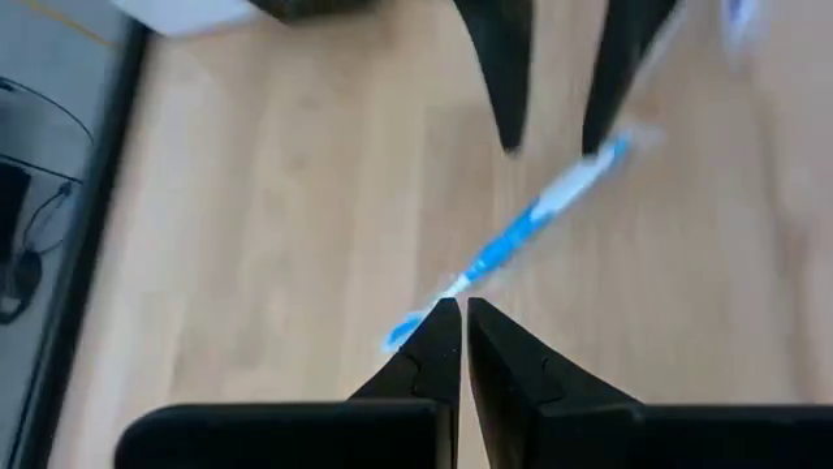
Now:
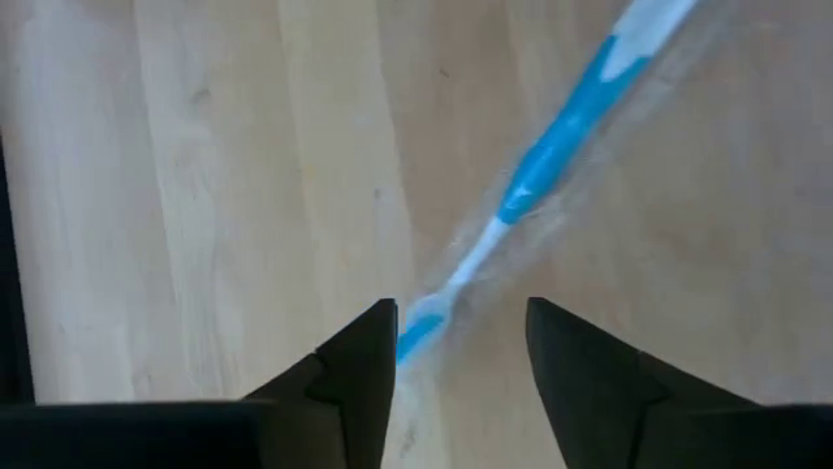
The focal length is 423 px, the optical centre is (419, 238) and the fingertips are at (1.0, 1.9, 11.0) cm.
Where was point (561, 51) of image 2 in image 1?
[515, 195]
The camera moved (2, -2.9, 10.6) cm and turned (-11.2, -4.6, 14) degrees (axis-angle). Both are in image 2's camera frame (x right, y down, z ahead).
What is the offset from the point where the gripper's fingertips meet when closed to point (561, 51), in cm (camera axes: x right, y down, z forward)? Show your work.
Same point in image 1: (515, 195)
Lens distortion: small
Without the rotation = (515, 195) rotated by (11.2, 4.6, -14) degrees = (532, 79)
Parallax in x = 532 - 561 = -29 px
Pixels from centre = 532 - 419 = 113 px
Depth = (focal length · move right - pixels from centre · move ahead) / parallax = (423 · 2 - 113 · 10.6) / (-29) = (846 - 1197.8) / (-29) = -351.8 / (-29) = 12.1 cm
Right of the camera = (x - centre x) · depth / focal length = (561 - 419) · 12.1 / 423 = 4.1 cm
Down from the camera = (y - centre y) · depth / focal length = (51 - 238) · 12.1 / 423 = -5.3 cm
Offset = (right, down, depth) - fingertips = (4.1, -5.3, 12.1) - (1.0, 1.9, 11.0) = (3.1, -7.2, 1.1) cm
Would the fingertips close on that exact spot? no
